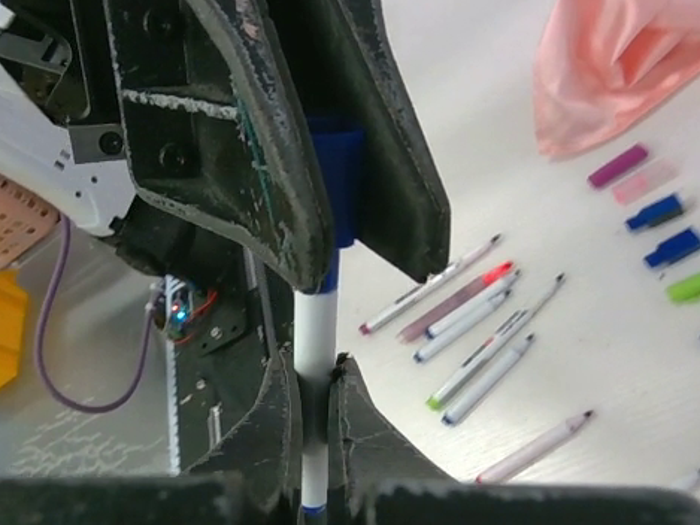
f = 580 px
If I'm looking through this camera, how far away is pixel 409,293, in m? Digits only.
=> 0.477
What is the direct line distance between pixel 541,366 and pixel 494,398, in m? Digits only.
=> 0.039
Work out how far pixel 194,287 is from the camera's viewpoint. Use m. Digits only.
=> 0.605
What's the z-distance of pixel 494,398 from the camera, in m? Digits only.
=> 0.406
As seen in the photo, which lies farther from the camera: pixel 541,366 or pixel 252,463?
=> pixel 541,366
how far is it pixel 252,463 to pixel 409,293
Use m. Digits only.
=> 0.402
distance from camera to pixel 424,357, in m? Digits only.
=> 0.444
